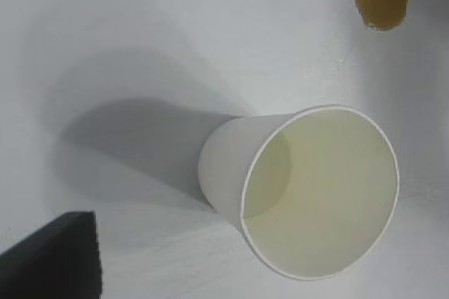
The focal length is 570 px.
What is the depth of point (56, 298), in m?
0.103
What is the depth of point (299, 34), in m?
0.296
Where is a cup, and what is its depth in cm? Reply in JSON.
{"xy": [304, 180], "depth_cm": 28.9}
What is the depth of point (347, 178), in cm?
26.1
